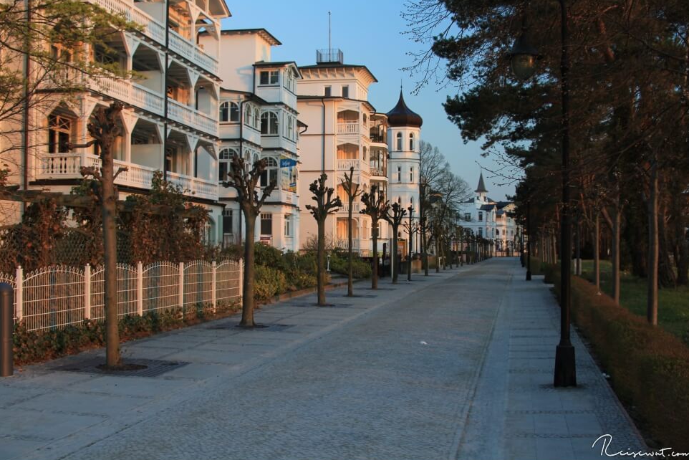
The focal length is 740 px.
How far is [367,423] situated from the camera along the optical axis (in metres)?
8.26

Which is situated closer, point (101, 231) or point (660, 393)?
point (660, 393)

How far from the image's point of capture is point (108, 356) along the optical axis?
38.5 ft

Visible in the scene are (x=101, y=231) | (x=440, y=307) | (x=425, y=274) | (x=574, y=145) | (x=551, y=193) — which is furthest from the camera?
(x=425, y=274)

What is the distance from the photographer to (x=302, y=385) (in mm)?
10658

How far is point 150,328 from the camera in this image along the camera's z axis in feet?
53.2

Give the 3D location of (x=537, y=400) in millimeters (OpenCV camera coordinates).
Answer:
(2540, 2239, 9697)

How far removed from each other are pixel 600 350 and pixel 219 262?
1246 cm

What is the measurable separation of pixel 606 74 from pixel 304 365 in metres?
6.73

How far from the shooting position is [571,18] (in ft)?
36.8

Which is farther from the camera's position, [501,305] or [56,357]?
[501,305]

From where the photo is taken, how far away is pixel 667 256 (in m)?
31.5

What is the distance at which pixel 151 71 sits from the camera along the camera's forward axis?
31833 millimetres

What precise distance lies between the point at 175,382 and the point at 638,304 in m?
17.5

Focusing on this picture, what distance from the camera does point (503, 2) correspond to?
11844 mm

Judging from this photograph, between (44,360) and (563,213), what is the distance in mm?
8696

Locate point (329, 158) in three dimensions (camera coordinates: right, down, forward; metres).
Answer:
(-1.31, -6.08, 62.86)

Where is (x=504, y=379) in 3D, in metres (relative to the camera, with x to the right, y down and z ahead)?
(2.49, 2.32, 11.45)

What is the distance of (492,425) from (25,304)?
7897 millimetres

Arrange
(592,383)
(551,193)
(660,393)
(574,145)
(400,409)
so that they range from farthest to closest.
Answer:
1. (574,145)
2. (551,193)
3. (592,383)
4. (400,409)
5. (660,393)

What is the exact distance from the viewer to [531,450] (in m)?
7.19

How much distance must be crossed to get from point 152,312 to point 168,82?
2004 cm

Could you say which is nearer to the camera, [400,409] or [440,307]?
[400,409]
